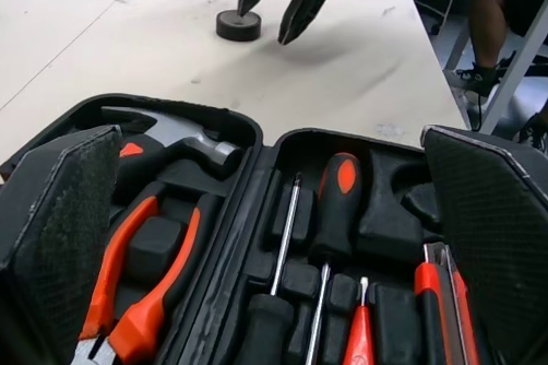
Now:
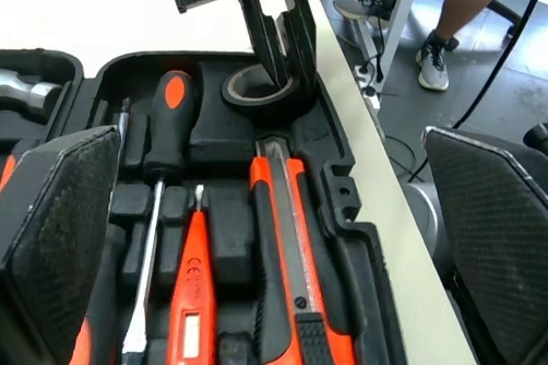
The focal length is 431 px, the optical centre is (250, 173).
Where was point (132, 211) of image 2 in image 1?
[301, 290]
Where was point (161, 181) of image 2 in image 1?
[327, 265]
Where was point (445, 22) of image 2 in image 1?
out of view
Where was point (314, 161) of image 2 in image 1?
hidden
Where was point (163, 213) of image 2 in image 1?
[329, 299]
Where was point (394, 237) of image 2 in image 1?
out of view
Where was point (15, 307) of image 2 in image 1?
on the gripper
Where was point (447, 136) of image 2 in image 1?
on the gripper
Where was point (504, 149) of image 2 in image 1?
on the gripper
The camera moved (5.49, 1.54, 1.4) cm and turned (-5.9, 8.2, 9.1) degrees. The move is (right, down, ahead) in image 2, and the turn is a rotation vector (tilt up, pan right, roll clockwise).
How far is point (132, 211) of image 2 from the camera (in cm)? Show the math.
Match in image 1: (301, 290)
Lens distortion: small
Corrected for the turn = (301, 290) rotated by (5.9, -8.2, -9.1) degrees = (253, 238)
Shift in x = 253 - 132 = 121 px
Pixels from centre = 253 - 250 = 3 px
Depth = (focal length * move right - pixels from centre * move ahead) / shift = (431 * 5.49 - 3 * 1.4) / 121 = (2366.19 - 4.2) / 121 = 2361.99 / 121 = 19.5 cm
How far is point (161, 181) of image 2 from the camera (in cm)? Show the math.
Match in image 1: (327, 265)
Lens distortion: small
Corrected for the turn = (327, 265) rotated by (5.9, -8.2, -9.1) degrees = (274, 210)
Shift in x = 274 - 161 = 113 px
Pixels from centre = 274 - 250 = 24 px
Depth = (focal length * move right - pixels from centre * move ahead) / shift = (431 * 5.49 - 24 * 1.4) / 113 = (2366.19 - 33.6) / 113 = 2332.59 / 113 = 20.6 cm
